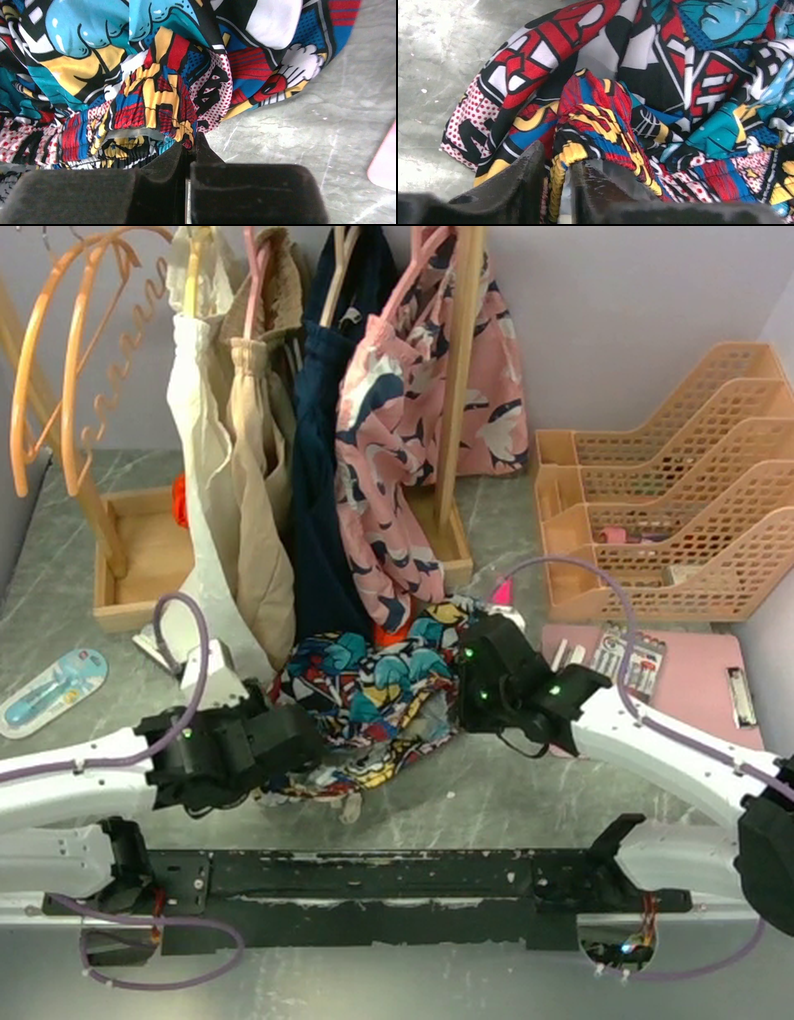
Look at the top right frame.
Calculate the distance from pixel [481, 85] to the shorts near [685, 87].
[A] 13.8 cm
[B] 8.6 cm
A
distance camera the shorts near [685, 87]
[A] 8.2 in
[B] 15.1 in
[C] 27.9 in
A
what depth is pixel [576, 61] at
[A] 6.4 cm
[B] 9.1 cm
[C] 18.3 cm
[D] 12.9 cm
C
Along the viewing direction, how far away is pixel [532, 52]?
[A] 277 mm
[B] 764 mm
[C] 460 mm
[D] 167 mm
D
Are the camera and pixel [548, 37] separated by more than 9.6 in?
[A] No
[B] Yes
A
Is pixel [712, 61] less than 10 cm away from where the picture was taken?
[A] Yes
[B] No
B
